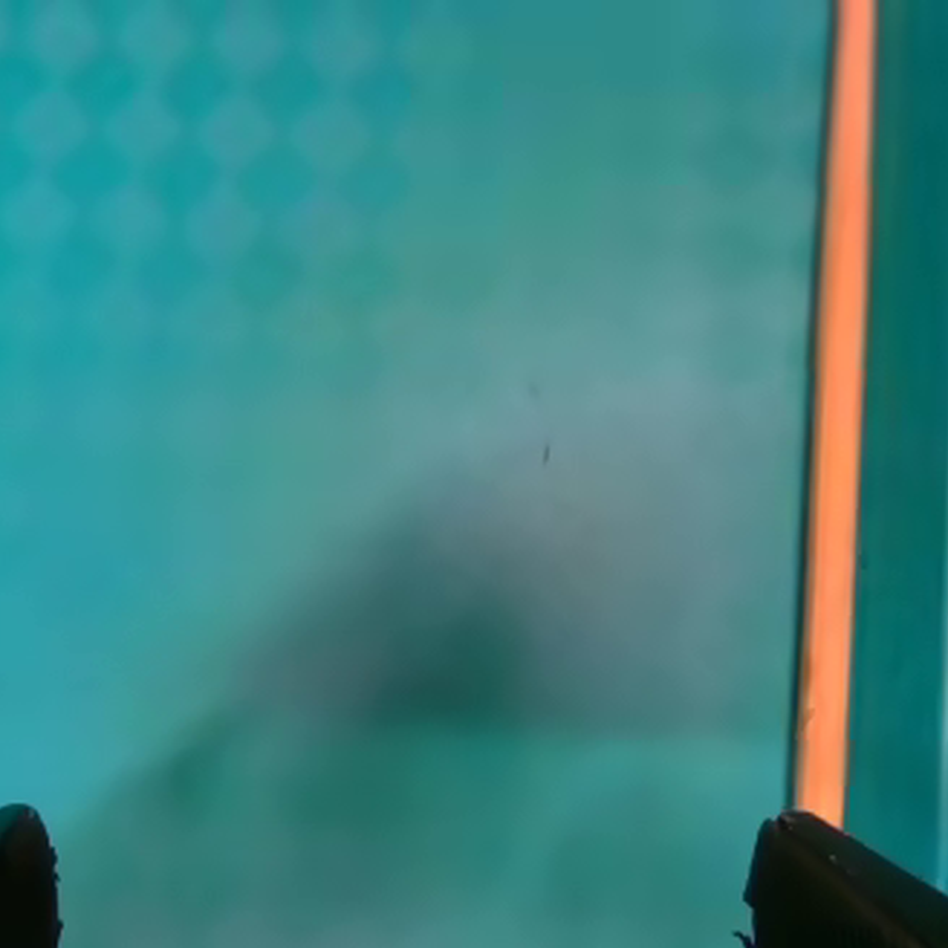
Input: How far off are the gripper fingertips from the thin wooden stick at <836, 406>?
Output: roughly 10.9 centimeters
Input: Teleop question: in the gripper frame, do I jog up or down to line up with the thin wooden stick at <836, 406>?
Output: up
